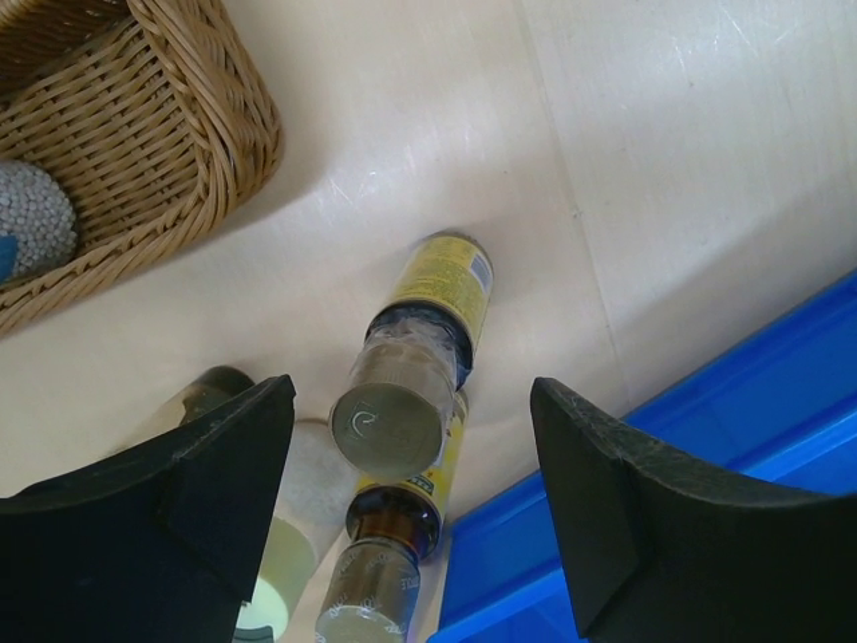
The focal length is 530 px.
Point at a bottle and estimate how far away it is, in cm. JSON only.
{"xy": [394, 521], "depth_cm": 18.7}
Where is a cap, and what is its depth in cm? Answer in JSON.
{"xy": [370, 602], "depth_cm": 15.4}
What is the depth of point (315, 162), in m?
0.255
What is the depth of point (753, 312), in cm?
25.1
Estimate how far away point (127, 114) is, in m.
0.255
